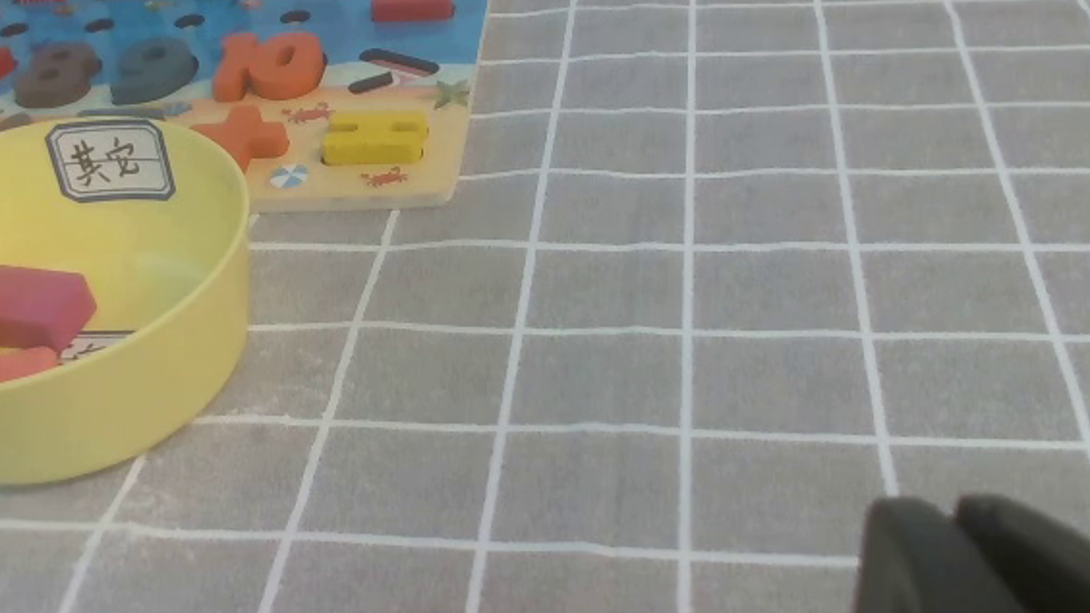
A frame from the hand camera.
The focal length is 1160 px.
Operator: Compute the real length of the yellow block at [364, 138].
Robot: 3.5cm.
